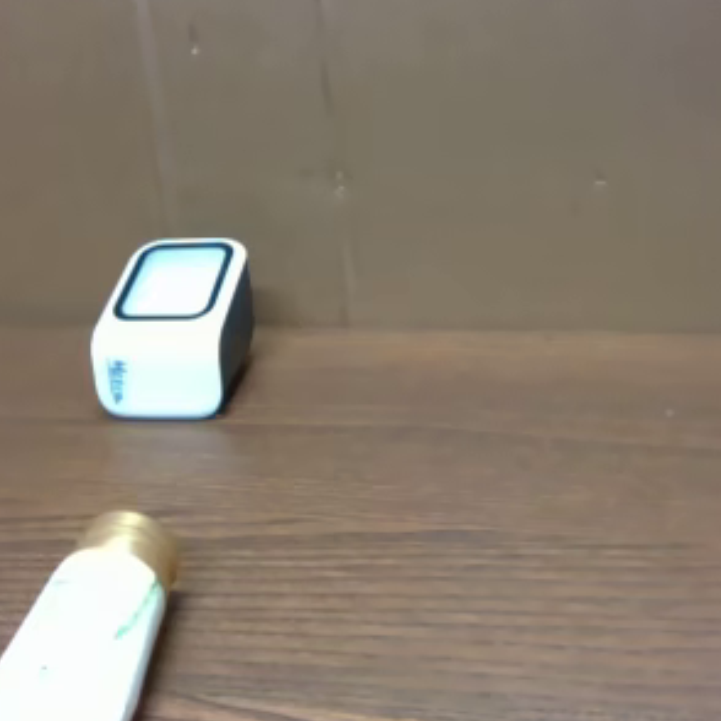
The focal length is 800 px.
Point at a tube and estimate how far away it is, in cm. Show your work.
Location: (79, 675)
Edges: (9, 647), (143, 688)
Apparent size = sqrt((143 - 9)^2 + (688 - 647)^2) = 140 px
Real size: about 5.5 cm
Distance from the camera = focal length * real size / apparent size = 800 * 5.5 / 140 = 31.4 cm
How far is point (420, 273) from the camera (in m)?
0.639
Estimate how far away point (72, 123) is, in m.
0.650
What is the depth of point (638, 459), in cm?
45.8
